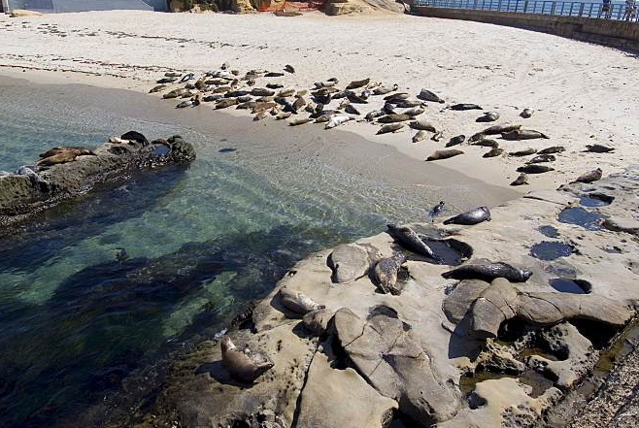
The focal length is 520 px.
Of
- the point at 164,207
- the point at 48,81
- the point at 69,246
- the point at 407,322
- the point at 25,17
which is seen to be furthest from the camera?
the point at 25,17

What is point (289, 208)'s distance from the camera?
9782mm

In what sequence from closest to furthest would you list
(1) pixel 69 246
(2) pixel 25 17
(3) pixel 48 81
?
(1) pixel 69 246 → (3) pixel 48 81 → (2) pixel 25 17

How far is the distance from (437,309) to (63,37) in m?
27.2

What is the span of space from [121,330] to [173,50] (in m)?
20.7

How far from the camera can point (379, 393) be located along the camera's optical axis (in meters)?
4.88

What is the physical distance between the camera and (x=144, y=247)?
8.16 m

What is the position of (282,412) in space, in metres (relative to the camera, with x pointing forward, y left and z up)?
(4.77, 0.35, -1.81)

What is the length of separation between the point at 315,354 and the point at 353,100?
12341 millimetres

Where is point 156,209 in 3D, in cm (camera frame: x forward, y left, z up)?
(966, 311, 10)

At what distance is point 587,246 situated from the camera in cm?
784

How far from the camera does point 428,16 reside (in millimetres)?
45507

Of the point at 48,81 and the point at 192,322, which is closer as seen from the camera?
the point at 192,322

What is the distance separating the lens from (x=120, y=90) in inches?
741

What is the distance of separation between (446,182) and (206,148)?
20.1ft

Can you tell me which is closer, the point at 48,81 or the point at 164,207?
the point at 164,207

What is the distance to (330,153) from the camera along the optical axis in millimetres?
12778

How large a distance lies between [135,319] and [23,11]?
3546 centimetres

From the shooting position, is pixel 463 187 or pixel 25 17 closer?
pixel 463 187

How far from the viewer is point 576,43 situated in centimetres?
2700

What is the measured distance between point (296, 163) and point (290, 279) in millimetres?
5805

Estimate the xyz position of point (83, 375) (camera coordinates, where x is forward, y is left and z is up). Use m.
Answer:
(5.38, 2.51, -1.70)

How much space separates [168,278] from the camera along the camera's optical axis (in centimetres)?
727
